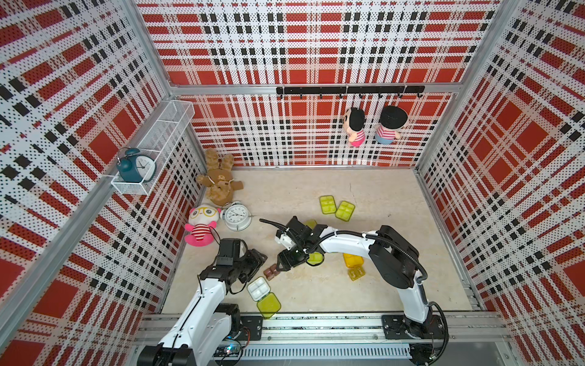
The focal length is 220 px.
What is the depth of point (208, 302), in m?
0.516
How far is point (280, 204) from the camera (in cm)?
109.0
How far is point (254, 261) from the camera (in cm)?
76.0
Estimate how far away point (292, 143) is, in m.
1.179
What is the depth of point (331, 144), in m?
1.197
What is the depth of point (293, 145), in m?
1.197
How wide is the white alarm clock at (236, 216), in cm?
14.3
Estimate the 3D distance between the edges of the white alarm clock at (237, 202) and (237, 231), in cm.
13.7
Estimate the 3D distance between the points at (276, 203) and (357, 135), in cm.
49.8
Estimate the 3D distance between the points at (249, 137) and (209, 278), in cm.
74.7
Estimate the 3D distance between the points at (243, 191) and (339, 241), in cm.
68.3
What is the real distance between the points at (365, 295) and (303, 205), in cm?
46.9
